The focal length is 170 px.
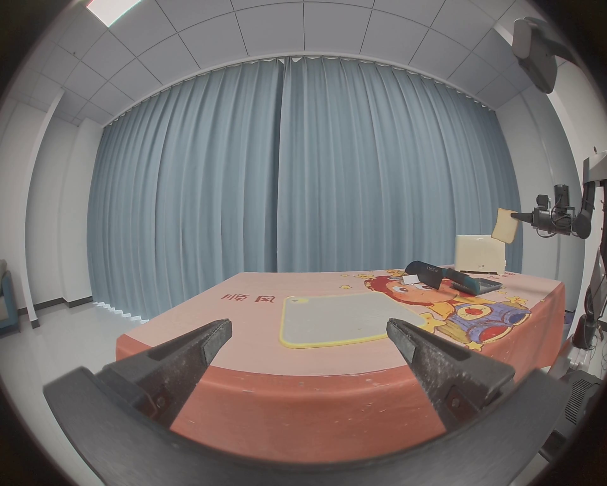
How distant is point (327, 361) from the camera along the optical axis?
6.93 inches

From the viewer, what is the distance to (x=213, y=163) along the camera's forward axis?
1.216 m

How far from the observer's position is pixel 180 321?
9.70 inches

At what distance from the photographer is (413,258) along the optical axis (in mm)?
1205

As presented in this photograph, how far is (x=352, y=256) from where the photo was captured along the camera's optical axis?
1206mm

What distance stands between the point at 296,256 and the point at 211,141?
1.254 metres

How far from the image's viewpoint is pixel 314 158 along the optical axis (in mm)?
1197

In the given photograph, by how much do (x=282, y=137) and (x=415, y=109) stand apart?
1379mm

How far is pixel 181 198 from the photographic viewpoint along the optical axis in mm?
1218

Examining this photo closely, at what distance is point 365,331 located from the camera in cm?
23.2

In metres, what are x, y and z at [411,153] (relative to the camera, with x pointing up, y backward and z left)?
(0.772, -1.178, -0.948)

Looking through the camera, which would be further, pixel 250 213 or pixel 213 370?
pixel 250 213

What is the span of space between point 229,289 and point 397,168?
1441 millimetres

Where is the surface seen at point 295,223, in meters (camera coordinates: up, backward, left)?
(0.135, -1.212, 0.061)

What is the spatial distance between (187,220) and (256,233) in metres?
0.664

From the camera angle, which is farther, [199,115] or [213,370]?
[199,115]

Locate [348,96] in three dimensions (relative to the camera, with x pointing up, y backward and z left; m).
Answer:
(1.321, -1.173, -0.414)

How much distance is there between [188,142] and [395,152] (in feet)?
6.074

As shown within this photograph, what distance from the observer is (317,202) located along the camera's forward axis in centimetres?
121.1

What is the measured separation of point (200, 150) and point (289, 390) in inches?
66.49
